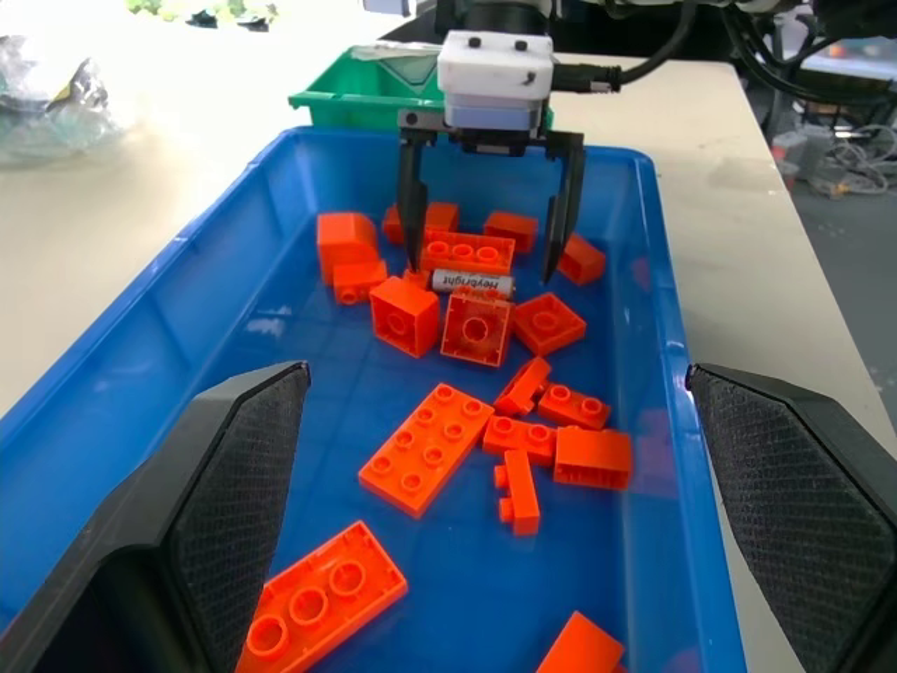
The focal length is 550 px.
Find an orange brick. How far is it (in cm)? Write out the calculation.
Pixel: (418, 459)
Edges: (401, 426), (456, 468)
Size in the image = √((456 - 401)² + (468 - 426)²) = 69 px
True size ≈ 2.9 cm
Depth = focal length · true size / size in the image = 550 · 2.9 / 69 = 23.1 cm
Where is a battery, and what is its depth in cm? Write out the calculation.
Pixel: (446, 281)
Edges: (432, 280), (513, 287)
Size in the image = √((513 - 432)² + (287 - 280)²) = 81 px
True size ≈ 4.4 cm
Depth = focal length · true size / size in the image = 550 · 4.4 / 81 = 29.9 cm
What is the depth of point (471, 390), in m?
0.259
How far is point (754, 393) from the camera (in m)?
0.082
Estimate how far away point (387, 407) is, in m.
0.254
